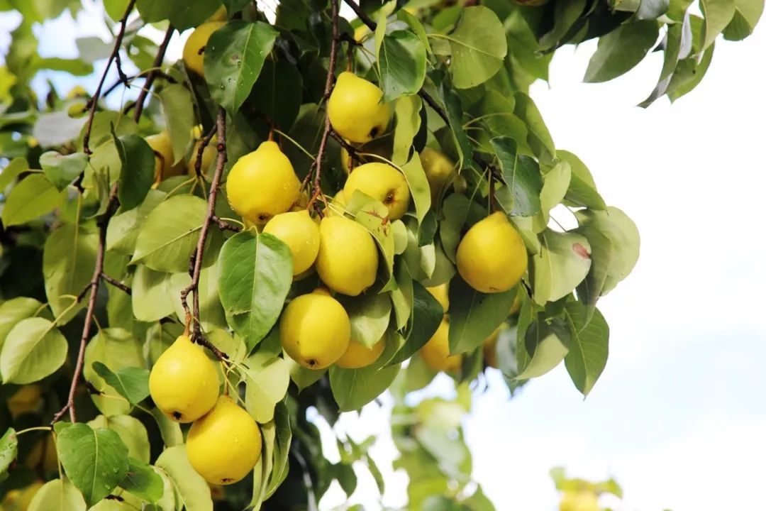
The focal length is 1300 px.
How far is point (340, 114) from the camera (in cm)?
108.0
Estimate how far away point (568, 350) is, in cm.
120.0
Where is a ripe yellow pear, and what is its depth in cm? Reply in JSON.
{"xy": [184, 382], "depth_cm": 101.0}
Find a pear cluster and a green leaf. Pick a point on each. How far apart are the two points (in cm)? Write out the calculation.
Pear cluster: at (207, 414), depth ≈ 104.4 cm
Green leaf: at (254, 282), depth ≈ 99.4 cm
Difference in the image plane ≈ 11.4 cm
Depth difference = 104.4 - 99.4 = 5.0 cm
Straight-line distance = √(difference in the image plane² + depth difference²) = √(11.4² + 5.0²) = 12.4 cm
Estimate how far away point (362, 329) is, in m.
1.052
